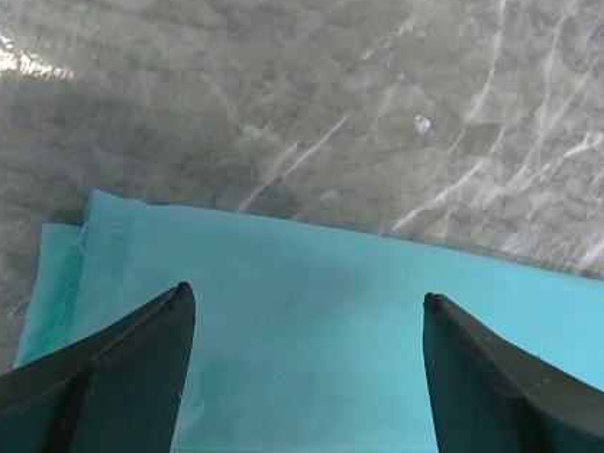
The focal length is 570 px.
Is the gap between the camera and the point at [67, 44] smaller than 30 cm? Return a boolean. True
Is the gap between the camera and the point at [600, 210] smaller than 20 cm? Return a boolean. False
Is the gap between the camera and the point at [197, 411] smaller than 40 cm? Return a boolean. True
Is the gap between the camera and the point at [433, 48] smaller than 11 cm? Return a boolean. False
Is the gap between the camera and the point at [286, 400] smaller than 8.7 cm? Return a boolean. False
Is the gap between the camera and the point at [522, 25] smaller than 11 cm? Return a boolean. False
